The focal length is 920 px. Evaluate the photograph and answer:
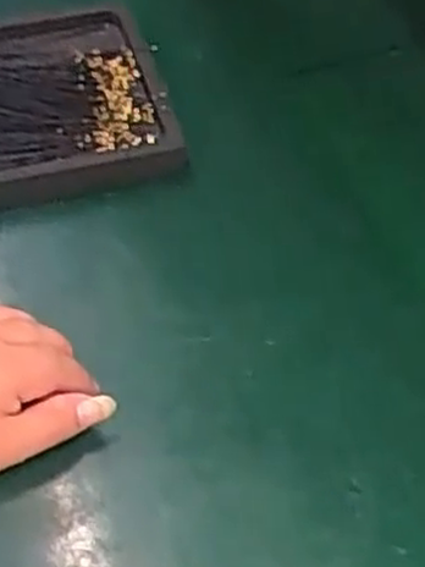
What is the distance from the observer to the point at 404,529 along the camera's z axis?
44.1 cm

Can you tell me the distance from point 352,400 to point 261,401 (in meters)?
0.05

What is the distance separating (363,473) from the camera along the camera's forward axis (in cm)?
45.7

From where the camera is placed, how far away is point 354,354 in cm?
50.2

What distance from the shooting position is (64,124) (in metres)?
0.58

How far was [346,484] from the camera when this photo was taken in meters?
0.45

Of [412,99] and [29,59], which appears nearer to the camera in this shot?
[29,59]

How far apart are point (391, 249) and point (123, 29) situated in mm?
238

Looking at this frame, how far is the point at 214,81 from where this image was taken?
2.256 ft

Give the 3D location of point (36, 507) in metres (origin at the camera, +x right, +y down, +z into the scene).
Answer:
(-0.083, 0.106, 0.425)

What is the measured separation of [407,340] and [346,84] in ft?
0.79

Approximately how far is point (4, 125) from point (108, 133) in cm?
6.5

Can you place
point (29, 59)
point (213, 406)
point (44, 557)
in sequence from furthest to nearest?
point (29, 59)
point (213, 406)
point (44, 557)

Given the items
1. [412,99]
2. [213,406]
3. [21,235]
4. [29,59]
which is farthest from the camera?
[412,99]

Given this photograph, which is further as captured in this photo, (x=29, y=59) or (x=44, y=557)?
(x=29, y=59)

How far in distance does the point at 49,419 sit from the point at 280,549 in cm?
12.5

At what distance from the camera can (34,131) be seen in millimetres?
569

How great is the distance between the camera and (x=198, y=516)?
435mm

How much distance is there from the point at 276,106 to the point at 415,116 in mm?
102

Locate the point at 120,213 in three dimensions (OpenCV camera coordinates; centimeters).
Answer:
(-5.5, -4.1, 54.9)

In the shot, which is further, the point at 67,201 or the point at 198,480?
the point at 67,201

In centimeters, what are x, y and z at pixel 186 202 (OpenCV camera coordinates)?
(-1.6, -4.8, 55.4)

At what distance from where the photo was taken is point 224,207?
0.55 metres
